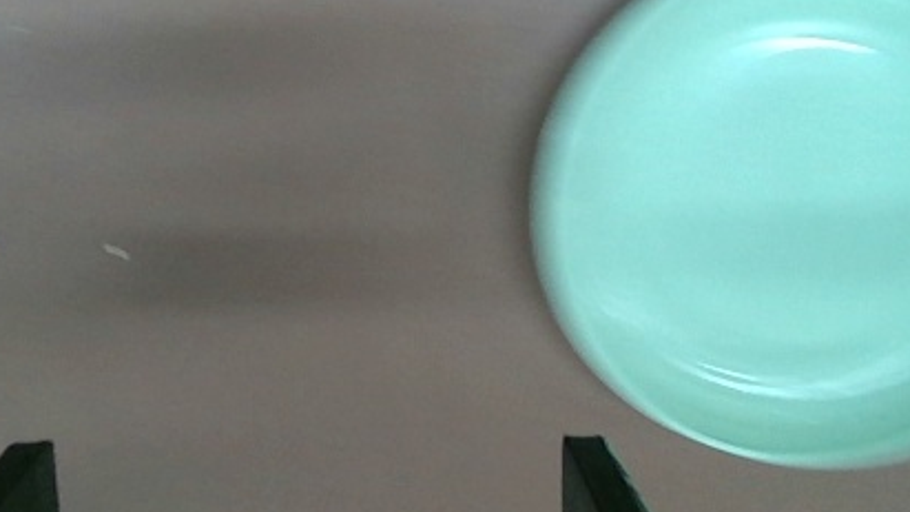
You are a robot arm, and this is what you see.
Input: Determine the lateral and vertical displacement of the end effector required to align it with the mint green plate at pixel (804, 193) in the gripper's own frame. Measure in centimetres. Leave out the unit. Use signs: + is right and up.
Output: [17.8, 2.1]
Input: Given the gripper's current pointing direction, how far ahead of the fingertips is the mint green plate in centimetres? Leave out the unit.
Output: 16.1
